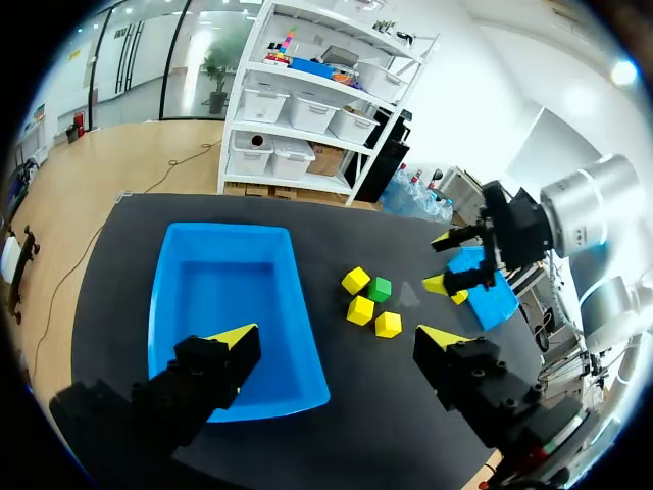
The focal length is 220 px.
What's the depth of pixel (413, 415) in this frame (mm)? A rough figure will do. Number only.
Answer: 236
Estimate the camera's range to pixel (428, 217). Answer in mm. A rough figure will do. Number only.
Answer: 1746
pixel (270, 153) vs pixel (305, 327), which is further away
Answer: pixel (270, 153)
